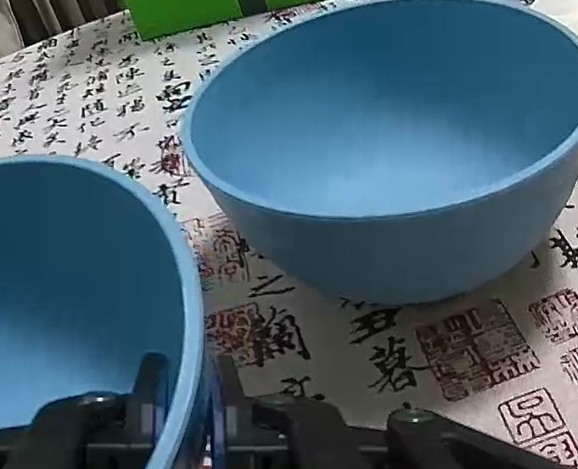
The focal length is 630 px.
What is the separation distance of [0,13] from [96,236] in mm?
1138

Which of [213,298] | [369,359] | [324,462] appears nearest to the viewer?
[324,462]

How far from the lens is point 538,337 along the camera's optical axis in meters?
0.21

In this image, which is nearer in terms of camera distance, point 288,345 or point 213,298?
point 288,345

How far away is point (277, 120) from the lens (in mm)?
275

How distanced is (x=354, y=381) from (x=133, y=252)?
0.10 m

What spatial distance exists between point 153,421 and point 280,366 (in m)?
0.13

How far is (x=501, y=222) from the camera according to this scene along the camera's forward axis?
0.17 meters

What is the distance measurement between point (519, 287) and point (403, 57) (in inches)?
4.61

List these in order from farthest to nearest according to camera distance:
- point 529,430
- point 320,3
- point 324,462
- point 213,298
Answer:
point 320,3, point 213,298, point 529,430, point 324,462

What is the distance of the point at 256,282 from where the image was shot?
263 millimetres

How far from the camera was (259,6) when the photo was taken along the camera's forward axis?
49.4 centimetres

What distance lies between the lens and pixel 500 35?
24.9 cm

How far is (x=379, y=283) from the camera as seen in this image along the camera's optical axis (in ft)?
0.63

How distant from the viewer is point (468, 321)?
22.3 cm

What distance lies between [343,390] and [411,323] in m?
0.04

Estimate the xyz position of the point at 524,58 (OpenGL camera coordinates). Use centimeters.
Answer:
(9.9, 7.1, -24.3)

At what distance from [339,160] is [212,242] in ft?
0.23

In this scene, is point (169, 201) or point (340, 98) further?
point (169, 201)

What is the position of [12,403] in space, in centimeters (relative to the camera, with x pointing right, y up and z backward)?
(-8.7, -5.5, -18.4)

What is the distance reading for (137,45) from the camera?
1.702ft

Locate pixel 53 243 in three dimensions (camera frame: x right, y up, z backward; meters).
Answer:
(-0.068, -0.003, -0.175)

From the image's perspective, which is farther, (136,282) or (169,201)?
(169,201)
